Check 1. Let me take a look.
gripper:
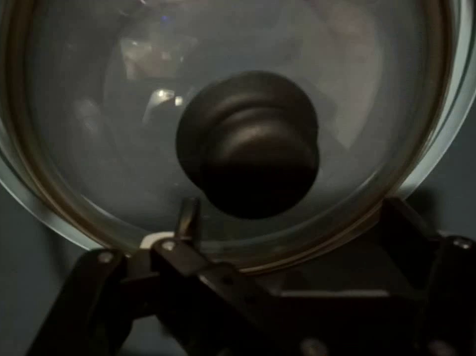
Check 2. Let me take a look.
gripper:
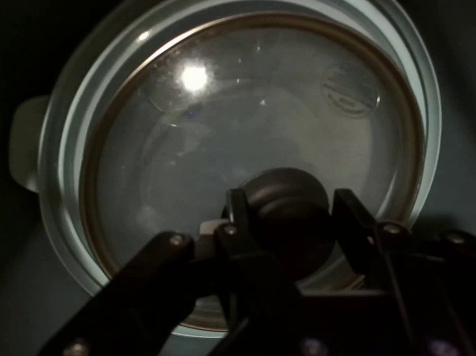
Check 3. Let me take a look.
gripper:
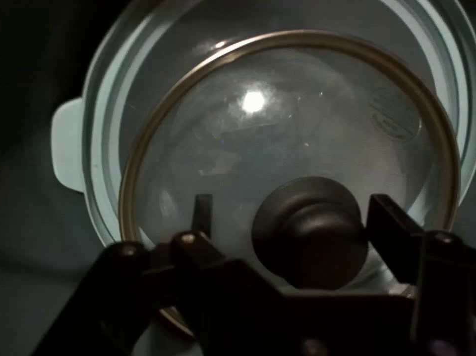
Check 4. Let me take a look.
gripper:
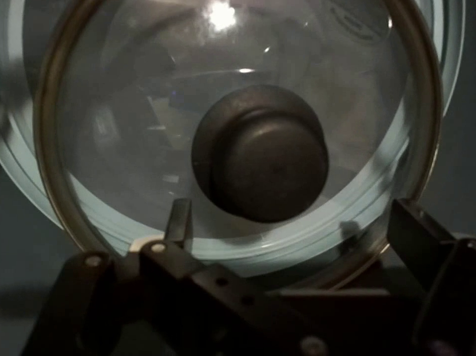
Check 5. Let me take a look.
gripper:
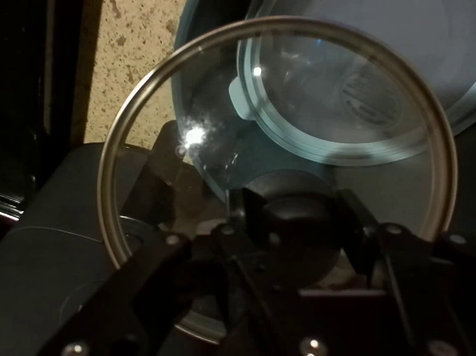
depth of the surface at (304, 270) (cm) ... 16.2
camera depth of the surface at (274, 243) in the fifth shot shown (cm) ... 15.7
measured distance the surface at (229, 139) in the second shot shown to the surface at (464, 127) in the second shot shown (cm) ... 14.2
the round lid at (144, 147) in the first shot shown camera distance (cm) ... 15.5
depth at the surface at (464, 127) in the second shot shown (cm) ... 22.1
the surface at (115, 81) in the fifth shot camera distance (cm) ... 39.9
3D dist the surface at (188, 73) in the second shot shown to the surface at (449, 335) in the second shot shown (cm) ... 15.1
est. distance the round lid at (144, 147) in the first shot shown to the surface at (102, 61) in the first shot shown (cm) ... 3.8
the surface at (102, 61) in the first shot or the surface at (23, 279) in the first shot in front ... surface at (102, 61) in the first shot
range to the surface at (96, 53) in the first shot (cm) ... 13.6
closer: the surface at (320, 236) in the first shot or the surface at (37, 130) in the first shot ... surface at (37, 130) in the first shot
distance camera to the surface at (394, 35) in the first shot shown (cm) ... 15.3
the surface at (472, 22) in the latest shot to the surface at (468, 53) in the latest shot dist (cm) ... 2.4
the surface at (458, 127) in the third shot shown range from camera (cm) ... 20.8
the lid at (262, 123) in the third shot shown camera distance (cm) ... 18.6
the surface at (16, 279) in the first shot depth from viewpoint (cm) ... 18.0
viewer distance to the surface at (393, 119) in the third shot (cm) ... 19.6
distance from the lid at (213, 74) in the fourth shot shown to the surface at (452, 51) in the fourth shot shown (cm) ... 11.8
